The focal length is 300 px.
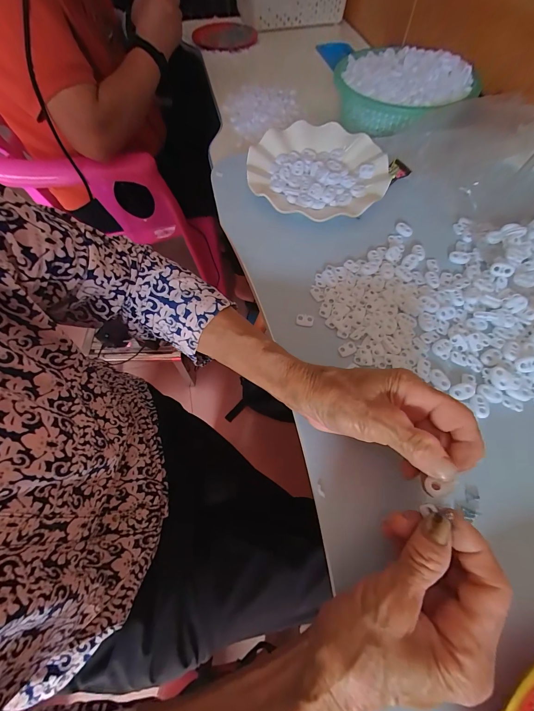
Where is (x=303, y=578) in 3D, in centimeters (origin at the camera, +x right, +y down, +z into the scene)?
(4.2, 25.4, 34.2)

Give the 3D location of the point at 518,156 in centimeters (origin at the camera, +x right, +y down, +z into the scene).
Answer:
(31.7, -25.1, 37.9)

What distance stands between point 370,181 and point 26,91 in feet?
1.909

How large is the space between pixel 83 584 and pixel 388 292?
389 millimetres

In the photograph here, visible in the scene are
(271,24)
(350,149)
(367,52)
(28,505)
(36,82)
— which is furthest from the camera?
(271,24)

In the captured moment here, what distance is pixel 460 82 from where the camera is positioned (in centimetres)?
48.7

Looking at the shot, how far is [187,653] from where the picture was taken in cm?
29.7

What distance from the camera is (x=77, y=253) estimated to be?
23.2cm

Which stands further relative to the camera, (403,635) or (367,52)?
(367,52)

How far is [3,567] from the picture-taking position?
0.188 m

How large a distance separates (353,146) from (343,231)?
0.146m

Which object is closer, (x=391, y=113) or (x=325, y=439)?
(x=325, y=439)

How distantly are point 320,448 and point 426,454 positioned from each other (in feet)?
0.315

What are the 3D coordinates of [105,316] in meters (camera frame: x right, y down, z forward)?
(-0.153, -0.037, 0.285)

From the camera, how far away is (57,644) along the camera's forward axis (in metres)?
0.242

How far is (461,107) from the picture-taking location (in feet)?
1.495

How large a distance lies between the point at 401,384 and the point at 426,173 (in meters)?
0.368

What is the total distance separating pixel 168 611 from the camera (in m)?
0.319

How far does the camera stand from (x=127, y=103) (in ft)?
1.876

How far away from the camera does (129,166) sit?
60.7 cm

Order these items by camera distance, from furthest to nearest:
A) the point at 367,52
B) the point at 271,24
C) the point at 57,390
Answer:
the point at 271,24
the point at 367,52
the point at 57,390

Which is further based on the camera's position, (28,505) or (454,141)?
(454,141)

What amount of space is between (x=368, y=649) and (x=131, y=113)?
2.670ft
